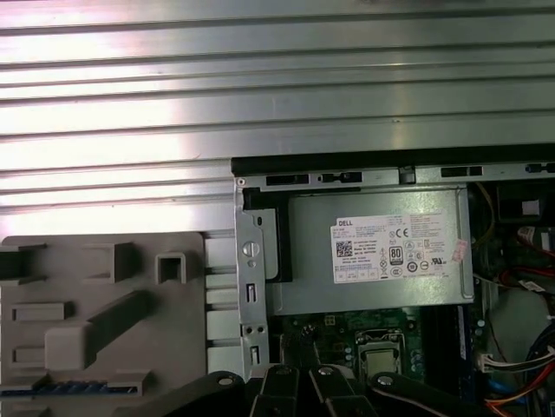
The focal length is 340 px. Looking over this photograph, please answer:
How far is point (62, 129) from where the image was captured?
14.96 inches

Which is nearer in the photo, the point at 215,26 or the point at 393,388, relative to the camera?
the point at 393,388

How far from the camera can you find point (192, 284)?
37.2cm

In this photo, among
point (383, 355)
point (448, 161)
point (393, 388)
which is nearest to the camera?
point (393, 388)

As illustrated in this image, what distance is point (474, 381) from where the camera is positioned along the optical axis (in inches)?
13.64

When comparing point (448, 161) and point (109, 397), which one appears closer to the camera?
point (448, 161)

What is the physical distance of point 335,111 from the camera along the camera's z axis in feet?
1.273

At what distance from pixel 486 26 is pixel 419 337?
363mm

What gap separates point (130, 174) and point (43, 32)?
189 millimetres

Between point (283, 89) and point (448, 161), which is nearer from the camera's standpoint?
point (448, 161)

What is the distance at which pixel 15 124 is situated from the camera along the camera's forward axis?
37.9cm

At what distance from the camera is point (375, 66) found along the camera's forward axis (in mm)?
391

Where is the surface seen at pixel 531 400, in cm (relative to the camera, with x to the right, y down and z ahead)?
(24.0, 17.8, 32.2)

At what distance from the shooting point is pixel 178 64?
385 mm

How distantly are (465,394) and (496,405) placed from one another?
0.090ft

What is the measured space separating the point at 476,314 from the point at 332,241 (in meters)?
0.243

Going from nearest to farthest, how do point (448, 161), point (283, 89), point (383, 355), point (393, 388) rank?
point (393, 388) < point (448, 161) < point (383, 355) < point (283, 89)

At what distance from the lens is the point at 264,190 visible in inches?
8.44

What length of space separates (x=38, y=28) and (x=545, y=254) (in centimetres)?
57.2

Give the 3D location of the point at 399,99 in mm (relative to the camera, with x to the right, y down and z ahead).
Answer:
(139, -129, 391)

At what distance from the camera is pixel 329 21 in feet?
1.281

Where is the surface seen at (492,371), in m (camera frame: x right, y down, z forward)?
(0.215, 0.159, 0.340)

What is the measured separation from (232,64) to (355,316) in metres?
0.309
